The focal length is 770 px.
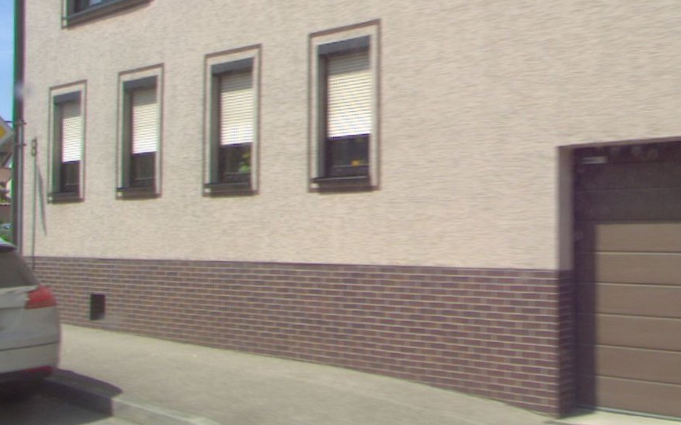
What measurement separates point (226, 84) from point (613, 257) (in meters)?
5.15

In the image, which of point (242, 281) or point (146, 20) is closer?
point (242, 281)

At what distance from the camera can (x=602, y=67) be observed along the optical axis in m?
5.81

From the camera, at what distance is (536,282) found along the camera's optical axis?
20.4ft

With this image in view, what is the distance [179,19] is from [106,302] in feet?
12.3

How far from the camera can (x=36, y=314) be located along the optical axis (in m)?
6.69

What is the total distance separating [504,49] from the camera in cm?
647

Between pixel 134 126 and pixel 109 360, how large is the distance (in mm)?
3294

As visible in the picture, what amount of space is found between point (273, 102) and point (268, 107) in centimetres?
11

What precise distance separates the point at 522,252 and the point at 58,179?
7888 mm

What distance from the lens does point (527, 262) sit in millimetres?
6275

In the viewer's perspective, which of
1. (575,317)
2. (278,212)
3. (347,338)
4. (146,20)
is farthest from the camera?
(146,20)

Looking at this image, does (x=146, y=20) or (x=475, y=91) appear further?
(x=146, y=20)

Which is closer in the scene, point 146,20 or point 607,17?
point 607,17

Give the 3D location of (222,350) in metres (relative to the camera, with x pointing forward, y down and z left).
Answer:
(9.05, 1.48, 1.27)

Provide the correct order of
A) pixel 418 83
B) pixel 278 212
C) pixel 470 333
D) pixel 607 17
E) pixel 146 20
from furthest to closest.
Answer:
pixel 146 20 > pixel 278 212 > pixel 418 83 > pixel 470 333 > pixel 607 17

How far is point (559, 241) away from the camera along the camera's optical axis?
6.09 m

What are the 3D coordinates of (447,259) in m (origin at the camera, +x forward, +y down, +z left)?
(6.87, 0.41, -0.96)

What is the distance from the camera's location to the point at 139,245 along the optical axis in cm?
1035

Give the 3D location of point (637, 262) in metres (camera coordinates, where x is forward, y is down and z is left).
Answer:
(5.91, 0.40, -2.39)

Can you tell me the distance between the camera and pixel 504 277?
6425mm

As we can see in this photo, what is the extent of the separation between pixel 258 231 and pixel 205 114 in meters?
1.61

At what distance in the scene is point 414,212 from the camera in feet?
23.5
